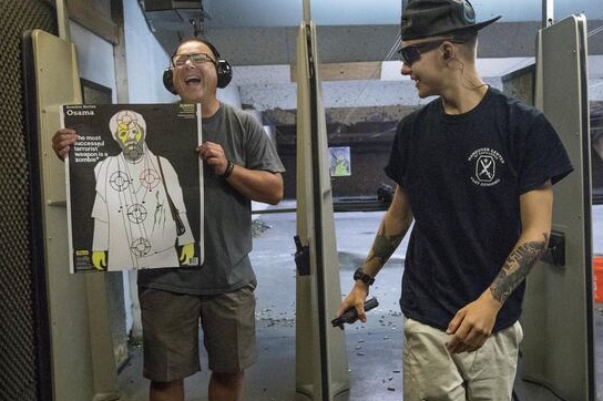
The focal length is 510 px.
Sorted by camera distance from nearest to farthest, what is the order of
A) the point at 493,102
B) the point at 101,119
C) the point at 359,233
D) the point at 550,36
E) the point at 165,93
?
the point at 493,102 < the point at 101,119 < the point at 550,36 < the point at 165,93 < the point at 359,233

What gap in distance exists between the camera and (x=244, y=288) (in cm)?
160

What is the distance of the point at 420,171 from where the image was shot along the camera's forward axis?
116 cm

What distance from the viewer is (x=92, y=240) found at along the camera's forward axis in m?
1.49

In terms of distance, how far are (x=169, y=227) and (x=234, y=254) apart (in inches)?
8.3

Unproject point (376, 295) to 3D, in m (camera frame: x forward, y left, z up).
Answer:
(4.20, -0.62, -0.79)

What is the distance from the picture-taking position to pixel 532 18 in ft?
12.8

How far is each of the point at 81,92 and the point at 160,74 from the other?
4.05ft

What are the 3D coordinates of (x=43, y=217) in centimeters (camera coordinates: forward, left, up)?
(189, 96, -6)

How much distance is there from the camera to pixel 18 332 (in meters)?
1.89

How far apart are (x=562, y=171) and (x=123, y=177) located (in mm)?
1164

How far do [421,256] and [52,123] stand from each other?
147 centimetres

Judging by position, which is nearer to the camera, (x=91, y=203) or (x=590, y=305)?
(x=91, y=203)

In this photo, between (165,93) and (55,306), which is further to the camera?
(165,93)

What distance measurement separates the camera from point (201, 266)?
4.99ft

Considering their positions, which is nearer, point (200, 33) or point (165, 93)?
point (200, 33)

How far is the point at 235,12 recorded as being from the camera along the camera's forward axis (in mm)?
3550

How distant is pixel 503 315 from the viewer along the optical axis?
1.12m

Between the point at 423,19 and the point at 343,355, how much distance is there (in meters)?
1.74

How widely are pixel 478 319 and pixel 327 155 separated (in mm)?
1257

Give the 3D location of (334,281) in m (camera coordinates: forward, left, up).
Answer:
(2.26, -0.15, -0.36)

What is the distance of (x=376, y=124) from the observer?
819cm

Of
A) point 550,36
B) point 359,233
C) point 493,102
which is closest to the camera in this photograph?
point 493,102
